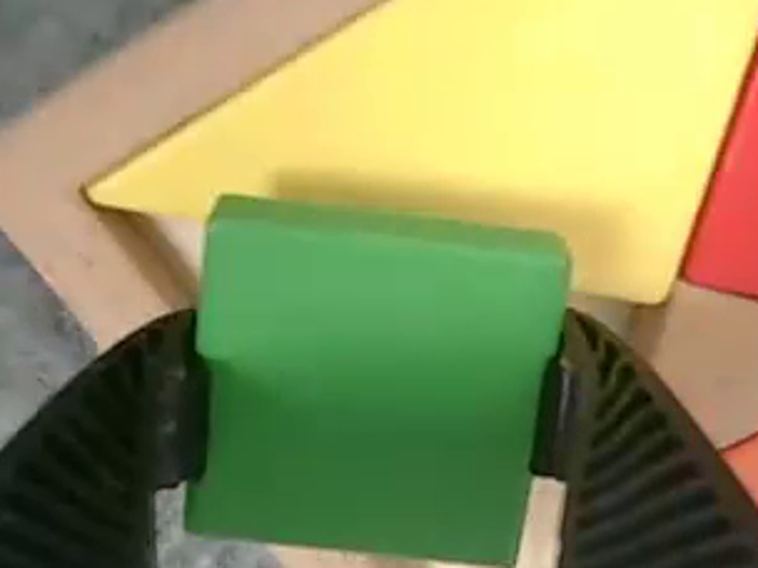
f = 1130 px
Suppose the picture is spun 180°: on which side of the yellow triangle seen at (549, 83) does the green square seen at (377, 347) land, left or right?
right
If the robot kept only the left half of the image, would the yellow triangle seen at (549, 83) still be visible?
no
